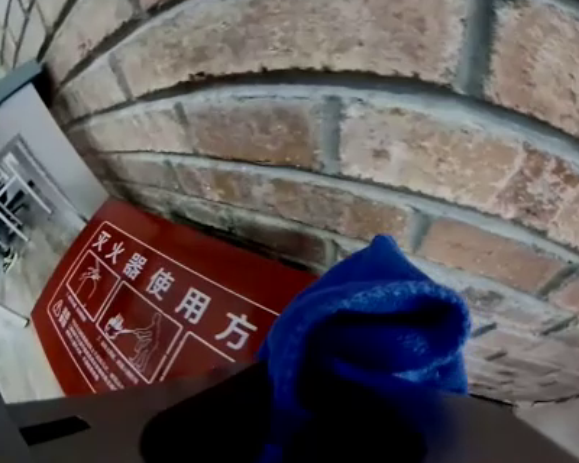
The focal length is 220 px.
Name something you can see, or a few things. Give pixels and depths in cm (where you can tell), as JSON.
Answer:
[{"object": "brick wall", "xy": [398, 51]}, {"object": "red fire extinguisher box", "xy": [132, 298], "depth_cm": 15.2}, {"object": "bunched blue cloth", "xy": [366, 320]}]

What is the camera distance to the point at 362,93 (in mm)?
97

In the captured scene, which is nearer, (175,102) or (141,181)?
(175,102)

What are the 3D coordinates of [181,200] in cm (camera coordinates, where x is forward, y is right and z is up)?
(26.9, -14.0, 4.2)

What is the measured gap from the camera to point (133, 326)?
0.453 ft

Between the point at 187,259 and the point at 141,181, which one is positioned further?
the point at 141,181

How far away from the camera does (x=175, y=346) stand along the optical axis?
12.6 centimetres

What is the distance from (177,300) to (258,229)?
11.7 cm

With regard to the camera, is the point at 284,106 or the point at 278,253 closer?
the point at 284,106

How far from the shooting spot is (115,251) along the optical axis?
0.185 metres

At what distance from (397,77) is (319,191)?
9.0cm

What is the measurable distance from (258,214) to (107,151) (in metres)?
0.262

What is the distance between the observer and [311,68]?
0.321 feet

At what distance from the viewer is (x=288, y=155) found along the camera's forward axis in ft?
0.481

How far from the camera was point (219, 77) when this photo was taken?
0.396ft

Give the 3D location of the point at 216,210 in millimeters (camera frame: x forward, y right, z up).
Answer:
(250, -86, 25)

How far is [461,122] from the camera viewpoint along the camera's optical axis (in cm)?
8.3

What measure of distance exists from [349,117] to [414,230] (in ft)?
0.291
